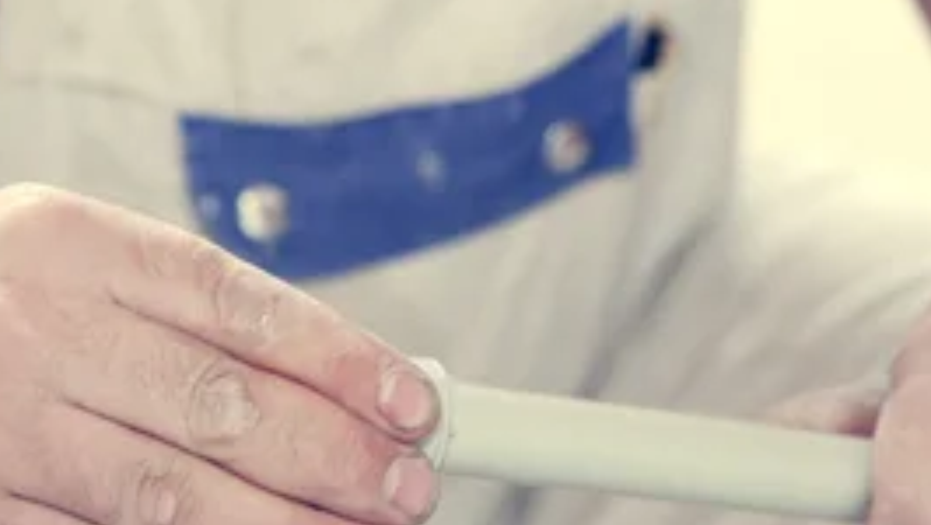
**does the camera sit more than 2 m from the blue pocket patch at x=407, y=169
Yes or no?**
no

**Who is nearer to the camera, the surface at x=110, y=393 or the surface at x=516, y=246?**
the surface at x=110, y=393

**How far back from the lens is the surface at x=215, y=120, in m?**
about 1.061 m

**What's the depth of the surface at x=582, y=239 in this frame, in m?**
about 1.152 m

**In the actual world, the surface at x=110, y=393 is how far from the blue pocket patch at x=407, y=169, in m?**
about 0.243 m

